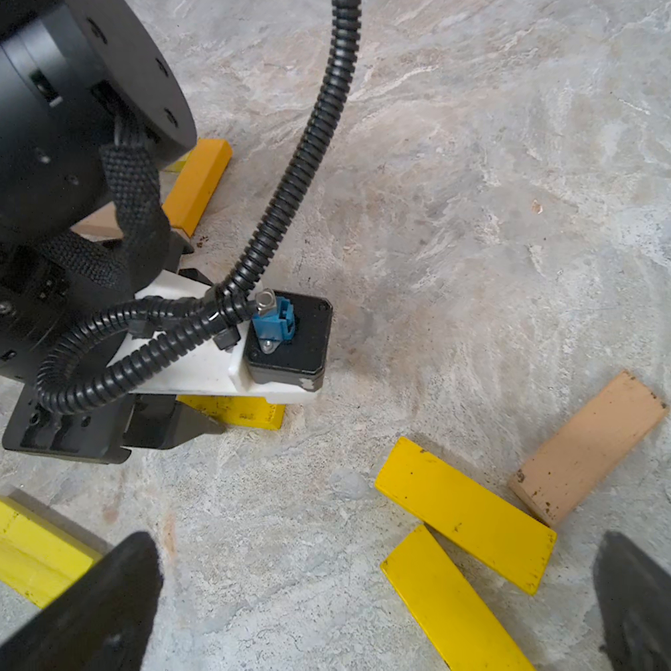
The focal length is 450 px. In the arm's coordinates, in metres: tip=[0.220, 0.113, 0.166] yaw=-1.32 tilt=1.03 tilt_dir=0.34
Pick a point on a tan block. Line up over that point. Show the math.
Tan block: pixel (589, 448)
Going straight down, the gripper lands at: (413, 578)
Gap right in the picture: about 0.096 m
Gap up in the picture: about 0.055 m
Picture right, in the arm's axes = (cos(yaw), sin(yaw)) = (cos(-1.32), sin(-1.32)) = (0.248, -0.969)
Picture up, in the arm's axes = (-sin(yaw), cos(yaw)) = (0.969, 0.248)
Move = gap right * picture right + gap up * picture up = 0.096 * (0.248, -0.969) + 0.055 * (0.969, 0.248) = (0.077, -0.079) m
New position = tip + move = (0.220, 0.113) + (0.077, -0.079) = (0.297, 0.034) m
Distance to move = sqrt(0.077^2 + (-0.079)^2) = 0.110 m
Lined up before moving (within 0.02 m)? 0.110 >= 0.02, so no
